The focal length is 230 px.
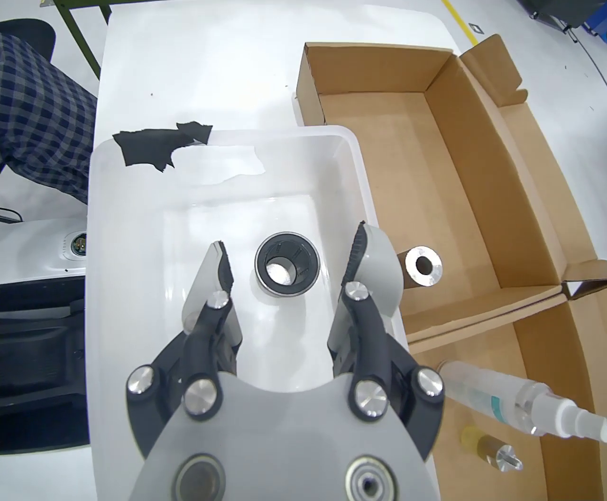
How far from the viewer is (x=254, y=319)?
228 mm

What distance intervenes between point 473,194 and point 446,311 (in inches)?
6.64

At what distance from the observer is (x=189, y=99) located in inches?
11.29

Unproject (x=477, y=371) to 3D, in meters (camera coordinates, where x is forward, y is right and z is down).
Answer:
(0.190, 0.165, 0.118)

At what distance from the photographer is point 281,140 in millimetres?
179

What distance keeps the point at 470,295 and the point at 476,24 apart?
2.439m

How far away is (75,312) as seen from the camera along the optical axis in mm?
494

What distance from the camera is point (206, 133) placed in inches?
6.45

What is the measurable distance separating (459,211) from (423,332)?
0.635 feet

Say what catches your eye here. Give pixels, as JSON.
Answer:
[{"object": "black ring bearing", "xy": [287, 271]}, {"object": "clear plastic bin", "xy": [136, 202]}]

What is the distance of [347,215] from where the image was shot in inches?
7.88

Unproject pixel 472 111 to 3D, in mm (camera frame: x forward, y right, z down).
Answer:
(271, 228, -165)

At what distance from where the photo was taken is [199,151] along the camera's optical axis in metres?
0.175

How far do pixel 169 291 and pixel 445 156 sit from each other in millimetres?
387

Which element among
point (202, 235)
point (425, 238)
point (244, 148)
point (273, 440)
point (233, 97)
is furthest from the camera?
point (233, 97)

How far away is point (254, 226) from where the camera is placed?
25.3 cm

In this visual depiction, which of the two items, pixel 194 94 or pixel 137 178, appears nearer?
pixel 137 178
